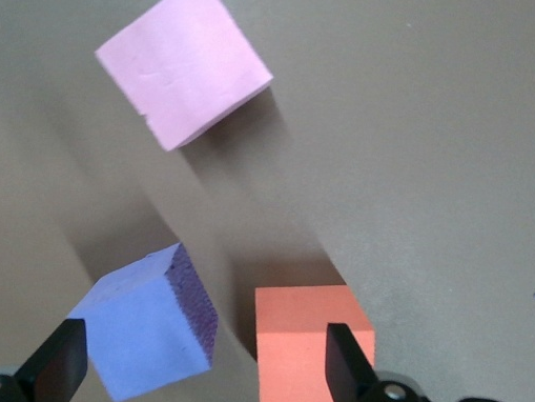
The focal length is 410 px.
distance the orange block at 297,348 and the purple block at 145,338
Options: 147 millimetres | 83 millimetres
83 millimetres
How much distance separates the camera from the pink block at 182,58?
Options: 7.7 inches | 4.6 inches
7.7 inches
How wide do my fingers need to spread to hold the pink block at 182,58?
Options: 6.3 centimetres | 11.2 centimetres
6.3 centimetres
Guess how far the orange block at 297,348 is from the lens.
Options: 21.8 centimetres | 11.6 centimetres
21.8 centimetres
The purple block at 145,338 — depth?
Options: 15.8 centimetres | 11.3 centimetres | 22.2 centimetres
22.2 centimetres
